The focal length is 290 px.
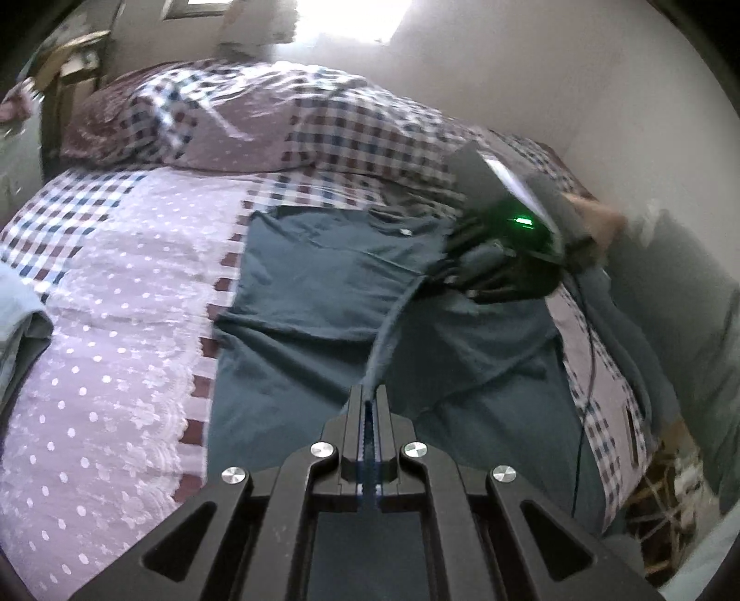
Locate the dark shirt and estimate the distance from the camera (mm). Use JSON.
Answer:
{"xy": [314, 296], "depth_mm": 333}

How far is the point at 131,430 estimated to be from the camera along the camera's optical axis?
159 millimetres

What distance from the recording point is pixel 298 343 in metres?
0.286

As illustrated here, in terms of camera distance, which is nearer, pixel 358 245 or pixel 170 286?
pixel 170 286

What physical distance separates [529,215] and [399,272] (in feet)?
0.840

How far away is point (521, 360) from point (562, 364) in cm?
11.7

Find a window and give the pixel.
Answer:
(342,18)

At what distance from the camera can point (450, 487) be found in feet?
0.199

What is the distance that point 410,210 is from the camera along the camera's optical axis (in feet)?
1.964

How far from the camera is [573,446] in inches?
12.35

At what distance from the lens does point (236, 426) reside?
202mm

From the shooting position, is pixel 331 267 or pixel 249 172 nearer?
pixel 331 267

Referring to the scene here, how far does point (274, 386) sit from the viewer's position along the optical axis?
9.65 inches

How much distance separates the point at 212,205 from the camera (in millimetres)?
402

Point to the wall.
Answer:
(531, 93)

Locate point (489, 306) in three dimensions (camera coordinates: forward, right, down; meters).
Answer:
(0.401, 0.188, -0.022)

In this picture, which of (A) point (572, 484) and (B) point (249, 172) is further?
(B) point (249, 172)

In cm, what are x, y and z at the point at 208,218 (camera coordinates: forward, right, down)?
(37.9, -24.5, -16.2)

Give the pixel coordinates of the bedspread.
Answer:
(115,287)

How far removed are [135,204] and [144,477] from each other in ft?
1.440

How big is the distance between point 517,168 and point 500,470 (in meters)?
1.042
